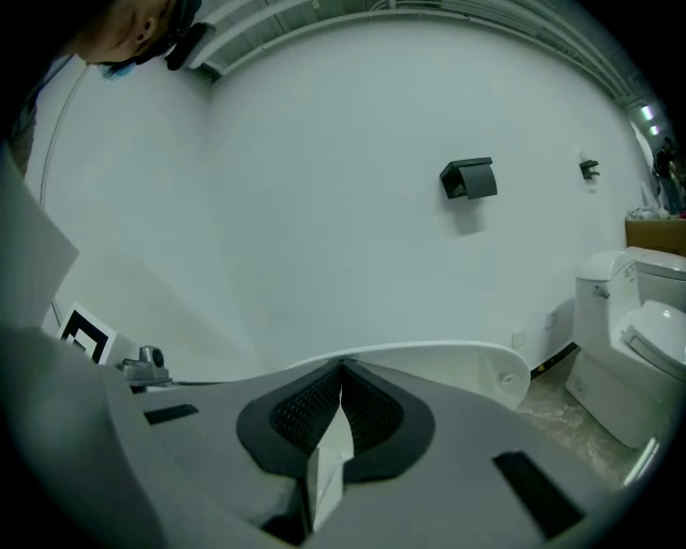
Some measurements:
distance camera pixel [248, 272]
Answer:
about 69 centimeters
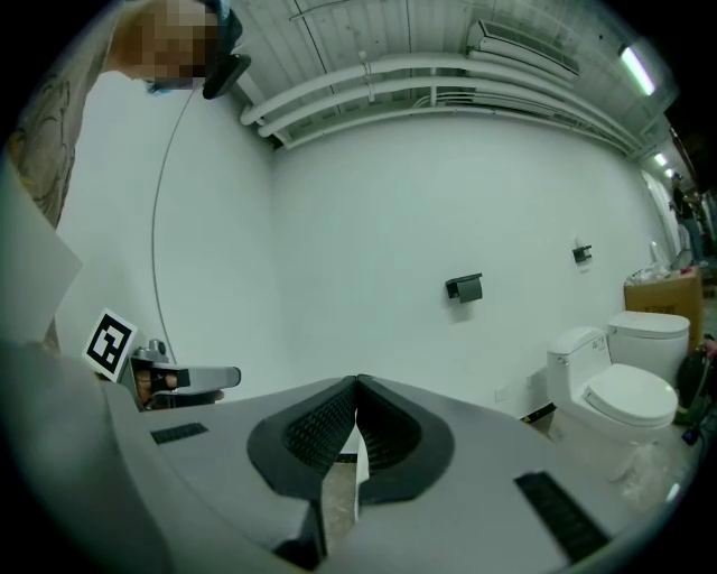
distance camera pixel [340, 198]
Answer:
about 108 centimeters
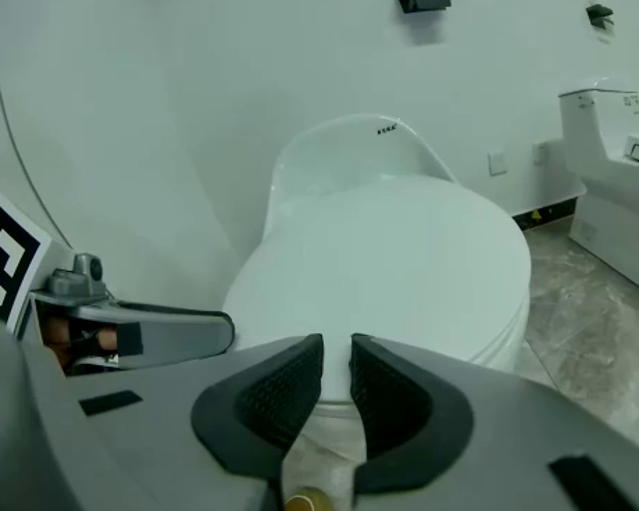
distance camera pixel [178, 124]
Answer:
about 76 centimeters
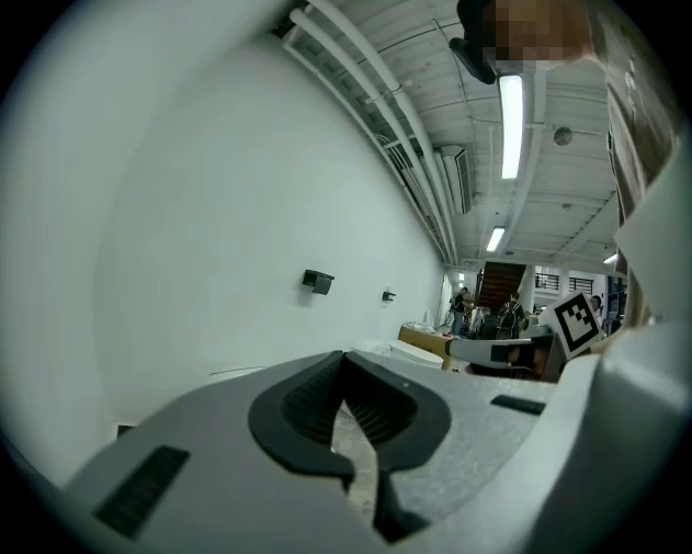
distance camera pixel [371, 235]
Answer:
about 157 centimeters
